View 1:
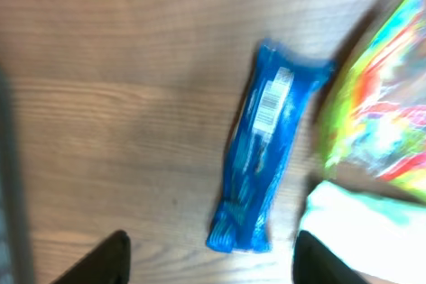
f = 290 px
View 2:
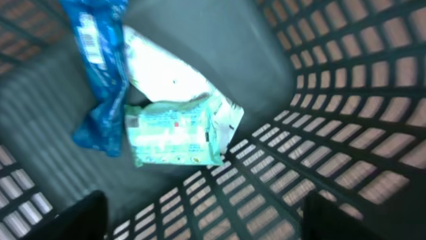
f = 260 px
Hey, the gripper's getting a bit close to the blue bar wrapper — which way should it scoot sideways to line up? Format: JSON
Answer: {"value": "left"}
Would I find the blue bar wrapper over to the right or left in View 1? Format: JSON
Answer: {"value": "right"}
